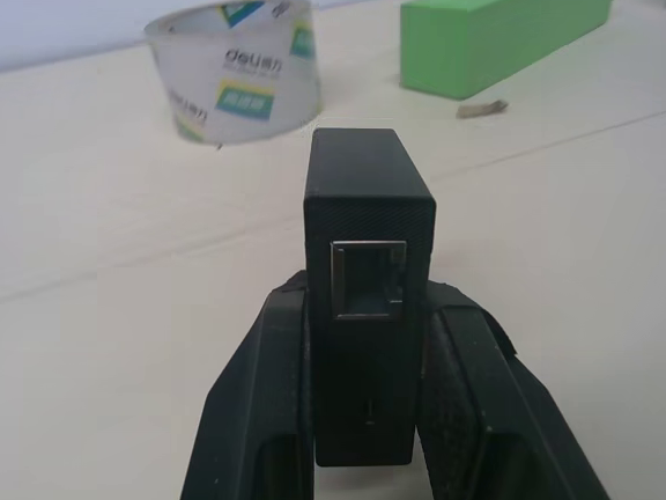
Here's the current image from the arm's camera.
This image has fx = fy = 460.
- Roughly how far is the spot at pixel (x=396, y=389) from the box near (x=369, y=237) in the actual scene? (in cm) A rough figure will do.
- Around 3 cm
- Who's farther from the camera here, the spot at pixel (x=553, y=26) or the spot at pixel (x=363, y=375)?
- The spot at pixel (x=553, y=26)
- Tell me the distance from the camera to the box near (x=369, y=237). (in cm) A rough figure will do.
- Around 7 cm
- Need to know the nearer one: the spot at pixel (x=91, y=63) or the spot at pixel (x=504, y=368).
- The spot at pixel (x=504, y=368)
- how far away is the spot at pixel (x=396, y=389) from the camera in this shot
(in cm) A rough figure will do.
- Around 8 cm
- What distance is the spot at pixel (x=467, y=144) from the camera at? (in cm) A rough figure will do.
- Around 24 cm
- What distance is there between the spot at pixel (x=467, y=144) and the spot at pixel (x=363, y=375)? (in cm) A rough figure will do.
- Around 19 cm
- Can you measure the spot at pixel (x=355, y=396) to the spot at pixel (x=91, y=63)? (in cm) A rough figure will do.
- Around 49 cm
